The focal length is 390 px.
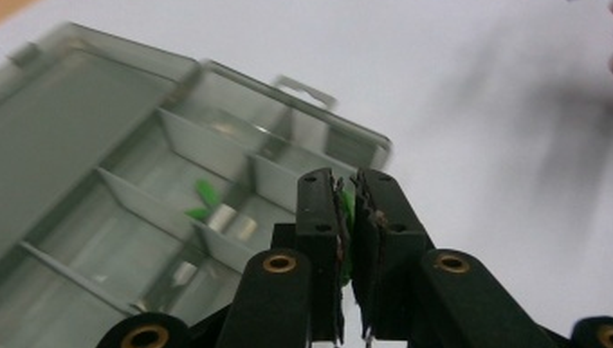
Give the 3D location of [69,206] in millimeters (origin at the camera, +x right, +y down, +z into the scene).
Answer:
(-125, 17, 205)

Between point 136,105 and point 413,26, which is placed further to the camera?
point 413,26

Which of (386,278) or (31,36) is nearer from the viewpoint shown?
(386,278)

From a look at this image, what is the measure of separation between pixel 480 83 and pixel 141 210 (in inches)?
10.55

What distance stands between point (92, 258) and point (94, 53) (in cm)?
16.4

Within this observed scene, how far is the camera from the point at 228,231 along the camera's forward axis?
0.754 feet

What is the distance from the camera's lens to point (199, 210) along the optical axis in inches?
9.22

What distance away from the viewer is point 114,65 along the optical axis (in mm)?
288

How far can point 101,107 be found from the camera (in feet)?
0.882

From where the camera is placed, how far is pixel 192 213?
23.2cm

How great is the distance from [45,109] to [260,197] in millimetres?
162

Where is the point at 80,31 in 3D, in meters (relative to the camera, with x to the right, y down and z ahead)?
(-0.172, -0.108, 0.301)

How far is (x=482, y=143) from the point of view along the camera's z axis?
0.282m

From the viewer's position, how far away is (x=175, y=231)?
0.708ft

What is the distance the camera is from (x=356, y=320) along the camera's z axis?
208mm

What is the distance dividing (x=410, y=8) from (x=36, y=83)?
1.023 feet

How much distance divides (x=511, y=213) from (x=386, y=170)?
0.277ft

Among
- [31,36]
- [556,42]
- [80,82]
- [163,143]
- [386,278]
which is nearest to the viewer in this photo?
[386,278]

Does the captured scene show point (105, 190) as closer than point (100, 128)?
Yes

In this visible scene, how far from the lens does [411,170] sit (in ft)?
0.870

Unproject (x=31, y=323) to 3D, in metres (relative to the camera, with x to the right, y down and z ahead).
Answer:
(-0.139, 0.076, 0.194)

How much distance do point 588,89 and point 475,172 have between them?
145 millimetres

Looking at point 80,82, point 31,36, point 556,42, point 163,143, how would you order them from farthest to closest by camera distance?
1. point 556,42
2. point 31,36
3. point 80,82
4. point 163,143
